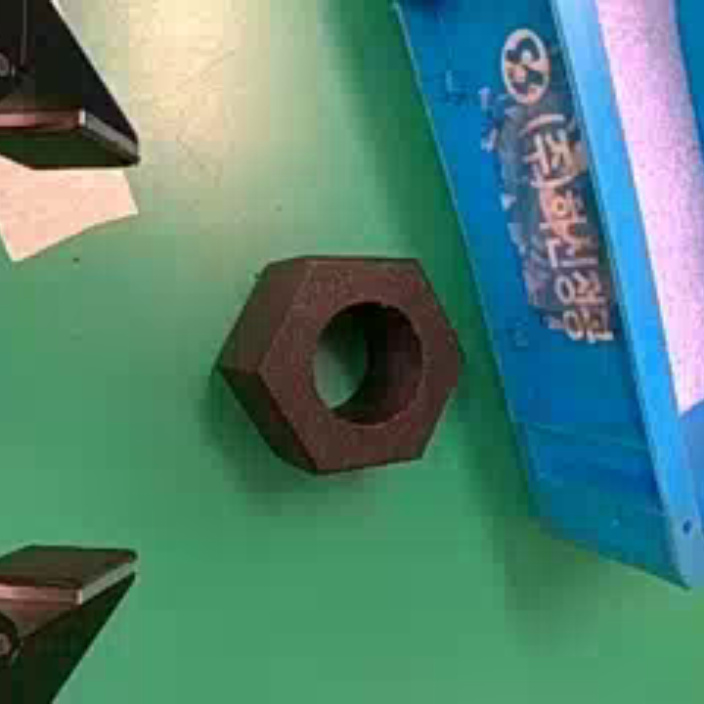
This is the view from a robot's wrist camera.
From the image, the width of the nut is estimated at ten centimetres.
The depth of the bin is twenty-six centimetres.
